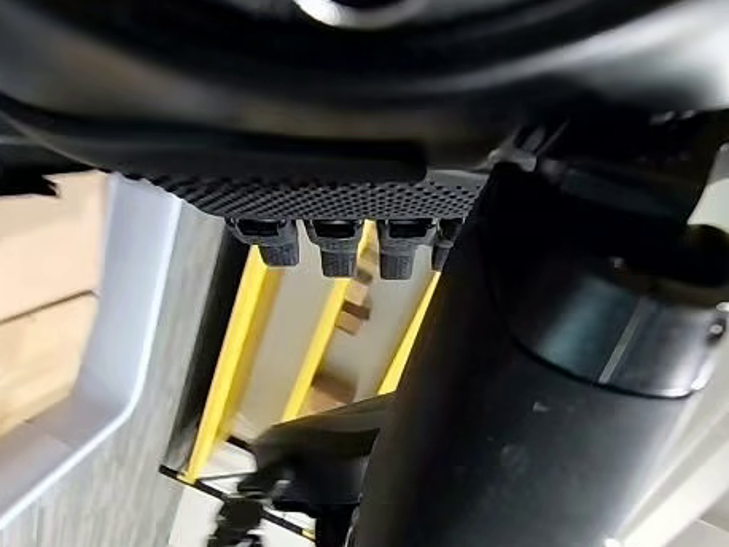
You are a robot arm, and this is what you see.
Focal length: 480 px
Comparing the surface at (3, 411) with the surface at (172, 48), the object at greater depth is the surface at (3, 411).
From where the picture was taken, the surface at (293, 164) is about 6.2 cm away.
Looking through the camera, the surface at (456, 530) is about 6.8 cm away.
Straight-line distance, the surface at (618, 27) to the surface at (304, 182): 4.4 cm.
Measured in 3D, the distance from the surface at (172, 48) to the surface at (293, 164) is 1.8 cm.
